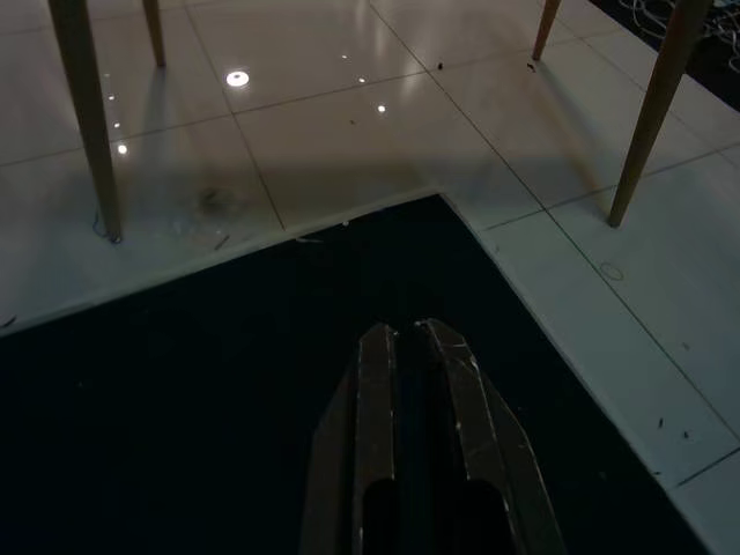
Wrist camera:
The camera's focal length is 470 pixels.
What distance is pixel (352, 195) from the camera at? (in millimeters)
Roughly 1028 mm.
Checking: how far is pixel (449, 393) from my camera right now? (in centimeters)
Roughly 7.9 cm.
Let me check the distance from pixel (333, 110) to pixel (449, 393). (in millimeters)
Roughly 1206 mm.
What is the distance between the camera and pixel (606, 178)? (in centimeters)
Roughly 113.2 cm.
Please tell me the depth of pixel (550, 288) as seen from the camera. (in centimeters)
Roughly 93.8 cm.
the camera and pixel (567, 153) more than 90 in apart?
No.
